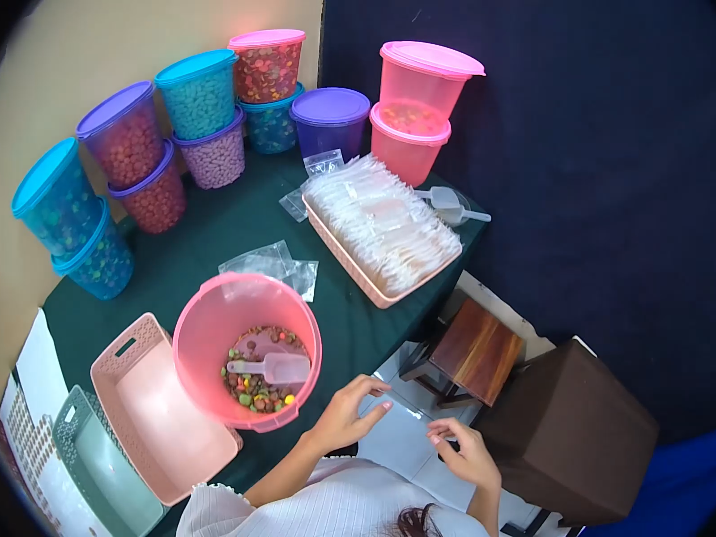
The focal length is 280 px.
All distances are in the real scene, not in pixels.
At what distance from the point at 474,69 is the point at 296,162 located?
1.776 ft

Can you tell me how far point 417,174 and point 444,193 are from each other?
0.12 meters

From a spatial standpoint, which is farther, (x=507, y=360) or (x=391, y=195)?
(x=507, y=360)

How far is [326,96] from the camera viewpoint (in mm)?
625

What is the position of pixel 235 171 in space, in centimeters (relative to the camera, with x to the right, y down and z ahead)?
(-34.9, -26.9, 68.3)

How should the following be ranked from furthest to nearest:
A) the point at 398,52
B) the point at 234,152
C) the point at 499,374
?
the point at 499,374
the point at 234,152
the point at 398,52

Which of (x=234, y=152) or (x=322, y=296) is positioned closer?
(x=322, y=296)

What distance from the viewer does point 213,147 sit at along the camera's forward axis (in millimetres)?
569

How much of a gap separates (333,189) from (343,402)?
1.386ft

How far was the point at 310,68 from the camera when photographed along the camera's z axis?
0.81 meters

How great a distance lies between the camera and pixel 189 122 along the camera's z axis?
49.1cm

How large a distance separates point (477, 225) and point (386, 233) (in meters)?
0.31

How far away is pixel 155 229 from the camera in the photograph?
572mm

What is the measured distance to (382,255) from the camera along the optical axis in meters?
0.51

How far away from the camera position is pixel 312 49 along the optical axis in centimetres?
75.0

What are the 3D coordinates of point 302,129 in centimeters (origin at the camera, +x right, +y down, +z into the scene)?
(-14.8, -35.9, 64.0)

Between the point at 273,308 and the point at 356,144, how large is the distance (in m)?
0.49

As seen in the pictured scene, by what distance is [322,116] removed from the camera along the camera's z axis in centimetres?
63.1

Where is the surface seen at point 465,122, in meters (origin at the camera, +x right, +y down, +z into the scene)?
(0.285, -0.395, 0.625)

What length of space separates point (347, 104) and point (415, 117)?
0.602 ft

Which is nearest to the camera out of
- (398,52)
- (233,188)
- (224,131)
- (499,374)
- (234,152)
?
(398,52)

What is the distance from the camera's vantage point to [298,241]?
0.62m
